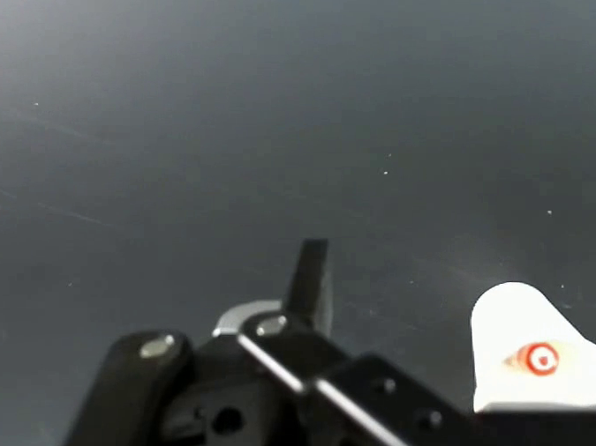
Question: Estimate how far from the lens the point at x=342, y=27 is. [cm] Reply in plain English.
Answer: Measured from the camera, the point at x=342, y=27 is 41.9 centimetres away.

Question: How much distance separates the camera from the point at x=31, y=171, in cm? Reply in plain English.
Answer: The estimated depth of the point at x=31, y=171 from the camera is 47.5 centimetres.

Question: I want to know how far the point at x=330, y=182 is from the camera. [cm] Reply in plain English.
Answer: Looking through the camera, the point at x=330, y=182 is about 45.4 centimetres away.

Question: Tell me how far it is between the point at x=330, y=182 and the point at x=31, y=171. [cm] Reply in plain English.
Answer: As the crow flies, the point at x=330, y=182 to the point at x=31, y=171 is 20.6 centimetres.

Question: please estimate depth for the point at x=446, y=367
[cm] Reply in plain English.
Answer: The point at x=446, y=367 has a depth from the camera of 49.3 centimetres.

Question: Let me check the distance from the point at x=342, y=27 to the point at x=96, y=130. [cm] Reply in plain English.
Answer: Measured point to point, the point at x=342, y=27 and the point at x=96, y=130 are 18.0 centimetres apart.

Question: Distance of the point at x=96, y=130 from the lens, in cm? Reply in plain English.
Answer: The z-distance from the camera to the point at x=96, y=130 is 46.0 centimetres.

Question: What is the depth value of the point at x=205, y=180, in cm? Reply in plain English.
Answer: In this image, the depth of the point at x=205, y=180 is roughly 46.3 centimetres.

